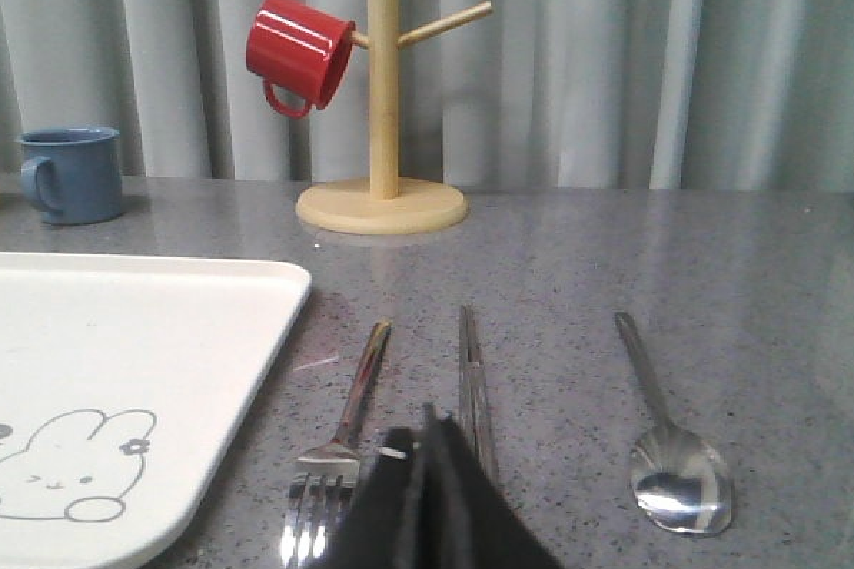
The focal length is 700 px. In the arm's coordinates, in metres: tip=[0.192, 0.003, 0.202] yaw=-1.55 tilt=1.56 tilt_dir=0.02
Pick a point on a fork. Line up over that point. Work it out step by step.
Fork: at (335, 448)
Where the gripper would land: below the picture
Offset right in the picture ≈ -0.039 m
Offset up in the picture ≈ 0.140 m
Picture right, in the arm's axes = (cos(yaw), sin(yaw)) = (cos(-1.55), sin(-1.55)) = (0.021, -1.000)
Picture up, in the arm's axes = (-sin(yaw), cos(yaw)) = (1.000, 0.021)
Move = offset right × picture right + offset up × picture up = -0.039 × (0.021, -1.000) + 0.140 × (1.000, 0.021) = (0.139, 0.042) m
Target = tip + move = (0.192, 0.003) + (0.139, 0.042) = (0.331, 0.045) m
Length of the move = √(0.139² + 0.042²) = 0.145 m
Lined up to begin with (within 0.02 m)? 0.145 ≥ 0.02, so no
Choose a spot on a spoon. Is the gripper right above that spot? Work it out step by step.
Spoon: at (671, 453)
Where the gripper would land: below the picture
Offset right in the picture ≈ 0.093 m
Offset up in the picture ≈ 0.138 m
Picture right, in the arm's axes = (cos(yaw), sin(yaw)) = (cos(-1.55), sin(-1.55)) = (0.021, -1.000)
Picture up, in the arm's axes = (-sin(yaw), cos(yaw)) = (1.000, 0.021)
Move = offset right × picture right + offset up × picture up = 0.093 × (0.021, -1.000) + 0.138 × (1.000, 0.021) = (0.140, -0.090) m
Target = tip + move = (0.192, 0.003) + (0.140, -0.090) = (0.332, -0.087) m
Length of the move = √(0.140² + (-0.090)²) = 0.166 m
Lined up (within 0.02 m)? 0.166 ≥ 0.02, so no
